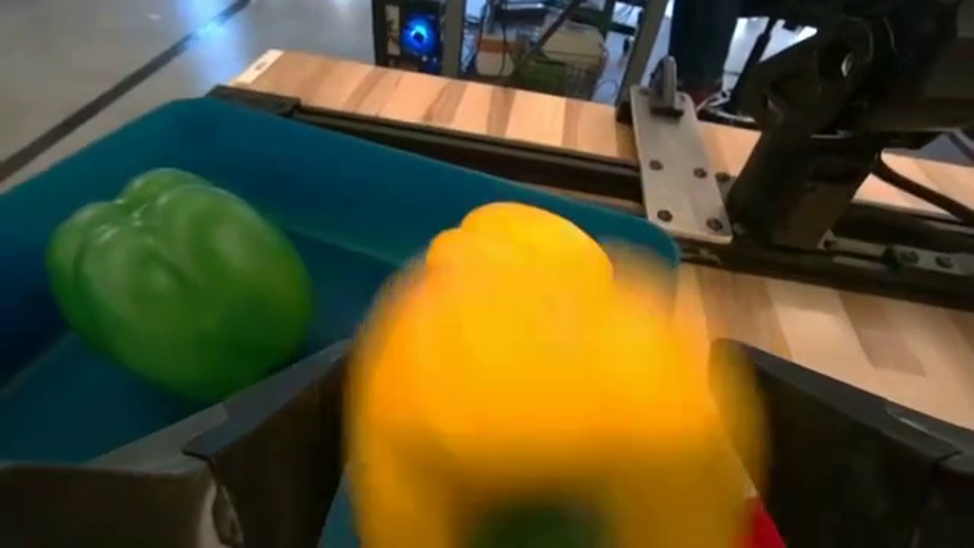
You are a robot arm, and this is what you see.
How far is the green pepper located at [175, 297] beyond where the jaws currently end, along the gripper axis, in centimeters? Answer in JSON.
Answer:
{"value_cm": 4.6}
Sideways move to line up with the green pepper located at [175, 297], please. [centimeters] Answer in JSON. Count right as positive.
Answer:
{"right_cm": -11.0}
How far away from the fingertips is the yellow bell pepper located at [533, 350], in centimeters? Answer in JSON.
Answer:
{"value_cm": 1.8}
